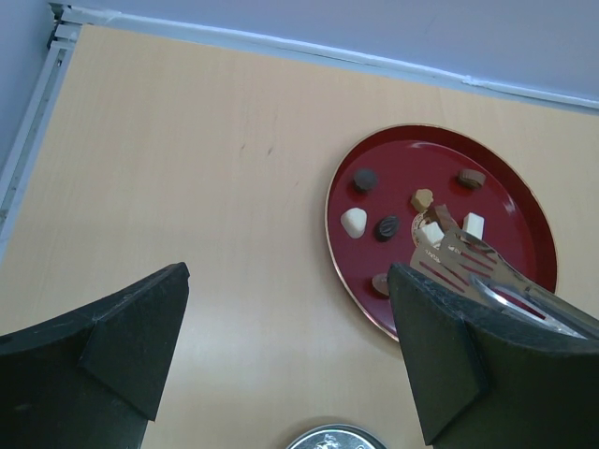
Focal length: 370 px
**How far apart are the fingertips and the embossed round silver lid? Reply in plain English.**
I estimate 0.269 m.

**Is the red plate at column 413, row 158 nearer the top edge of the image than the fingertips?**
Yes.

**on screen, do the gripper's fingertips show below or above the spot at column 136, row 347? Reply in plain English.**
The gripper's fingertips appear above the spot at column 136, row 347 in the picture.

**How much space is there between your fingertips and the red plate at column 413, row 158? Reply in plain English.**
approx 0.390 m

